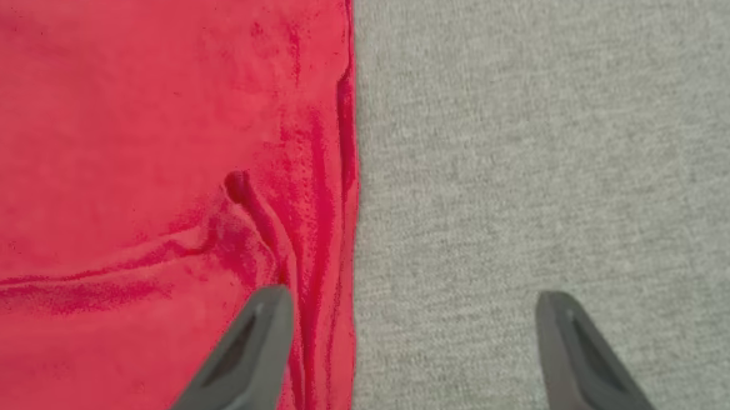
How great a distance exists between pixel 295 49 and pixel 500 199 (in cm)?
8.6

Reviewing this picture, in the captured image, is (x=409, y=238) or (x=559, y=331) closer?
(x=559, y=331)

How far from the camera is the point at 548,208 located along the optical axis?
0.525 ft

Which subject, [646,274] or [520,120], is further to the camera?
[520,120]

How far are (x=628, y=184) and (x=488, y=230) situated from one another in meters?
0.038

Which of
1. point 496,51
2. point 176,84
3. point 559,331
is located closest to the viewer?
point 559,331

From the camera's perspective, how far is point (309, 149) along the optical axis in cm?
18.0

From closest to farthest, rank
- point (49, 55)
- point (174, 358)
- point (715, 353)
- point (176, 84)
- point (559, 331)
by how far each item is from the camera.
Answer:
point (559, 331) < point (715, 353) < point (174, 358) < point (176, 84) < point (49, 55)

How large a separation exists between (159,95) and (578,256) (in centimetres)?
14.4

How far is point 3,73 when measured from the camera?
0.771ft

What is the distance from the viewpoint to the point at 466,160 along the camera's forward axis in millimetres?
173

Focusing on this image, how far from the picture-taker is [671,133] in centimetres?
16.3

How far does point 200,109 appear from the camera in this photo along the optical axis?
202 mm

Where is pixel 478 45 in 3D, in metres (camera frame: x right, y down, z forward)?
(0.035, -0.049, 0.194)

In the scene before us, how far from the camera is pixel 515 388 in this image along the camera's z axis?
0.460 ft

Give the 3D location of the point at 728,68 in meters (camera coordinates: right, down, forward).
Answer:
(0.101, -0.038, 0.170)

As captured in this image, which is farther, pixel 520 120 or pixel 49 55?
pixel 49 55

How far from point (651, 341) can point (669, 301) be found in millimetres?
11

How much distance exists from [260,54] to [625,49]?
0.114 meters

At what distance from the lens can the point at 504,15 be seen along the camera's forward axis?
0.648ft

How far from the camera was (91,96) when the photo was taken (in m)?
0.218

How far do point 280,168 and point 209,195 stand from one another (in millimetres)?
23

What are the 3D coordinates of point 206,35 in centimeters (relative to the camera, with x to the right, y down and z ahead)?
(-5.5, -5.8, 22.0)
